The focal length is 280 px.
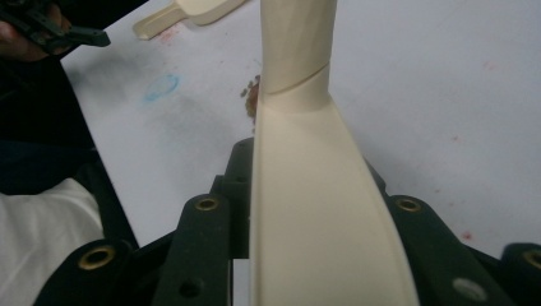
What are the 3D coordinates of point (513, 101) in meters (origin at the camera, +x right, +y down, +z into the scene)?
(0.181, -0.038, 0.205)

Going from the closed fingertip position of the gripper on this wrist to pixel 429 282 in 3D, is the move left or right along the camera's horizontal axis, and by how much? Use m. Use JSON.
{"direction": "right", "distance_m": 0.020}

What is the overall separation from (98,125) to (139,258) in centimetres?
34.7

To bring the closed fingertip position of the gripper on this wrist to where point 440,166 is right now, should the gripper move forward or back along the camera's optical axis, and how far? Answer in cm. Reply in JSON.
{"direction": "forward", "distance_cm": 8.1}

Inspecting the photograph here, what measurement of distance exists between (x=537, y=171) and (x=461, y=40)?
14.0cm

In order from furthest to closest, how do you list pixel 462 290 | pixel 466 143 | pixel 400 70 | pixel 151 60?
1. pixel 151 60
2. pixel 400 70
3. pixel 466 143
4. pixel 462 290

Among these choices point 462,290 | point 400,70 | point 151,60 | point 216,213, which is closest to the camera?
point 462,290

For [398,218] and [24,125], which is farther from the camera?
[24,125]

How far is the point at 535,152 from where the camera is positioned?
0.592ft

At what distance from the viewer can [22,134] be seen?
459mm

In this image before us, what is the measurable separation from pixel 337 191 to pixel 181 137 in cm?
24.4

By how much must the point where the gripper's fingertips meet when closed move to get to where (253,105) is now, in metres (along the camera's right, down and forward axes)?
(-0.026, -0.055, 0.171)

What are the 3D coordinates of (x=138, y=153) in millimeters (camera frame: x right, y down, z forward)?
(-141, 1, 297)

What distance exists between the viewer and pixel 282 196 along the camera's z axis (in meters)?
0.07

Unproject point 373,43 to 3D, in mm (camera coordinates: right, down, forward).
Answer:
(106, -112, 284)

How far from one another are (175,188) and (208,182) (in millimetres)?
34

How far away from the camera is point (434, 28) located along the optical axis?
27.1 centimetres

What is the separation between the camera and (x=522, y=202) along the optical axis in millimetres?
167

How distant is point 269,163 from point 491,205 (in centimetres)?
16.6

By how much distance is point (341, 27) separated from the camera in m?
0.32

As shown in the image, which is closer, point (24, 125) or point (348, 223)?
point (348, 223)

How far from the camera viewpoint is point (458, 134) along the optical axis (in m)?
0.20

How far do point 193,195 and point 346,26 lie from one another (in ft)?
0.82

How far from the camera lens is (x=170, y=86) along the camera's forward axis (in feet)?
1.15

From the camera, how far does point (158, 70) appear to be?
38.2cm

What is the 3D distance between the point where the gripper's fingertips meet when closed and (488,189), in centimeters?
14.6

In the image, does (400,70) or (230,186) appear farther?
(400,70)
